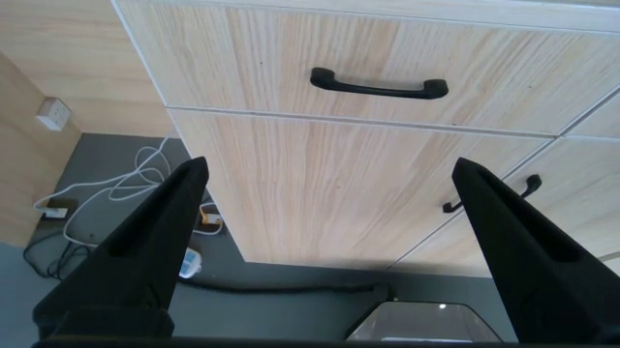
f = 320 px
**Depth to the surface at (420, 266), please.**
89.7 cm

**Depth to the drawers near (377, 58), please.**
27.1 cm

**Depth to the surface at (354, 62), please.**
27.6 cm

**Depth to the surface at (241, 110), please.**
34.1 cm

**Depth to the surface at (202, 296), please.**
94.5 cm

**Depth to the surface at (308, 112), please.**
34.0 cm

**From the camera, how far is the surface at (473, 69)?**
27.5 cm

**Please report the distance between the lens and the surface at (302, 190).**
50.6 cm

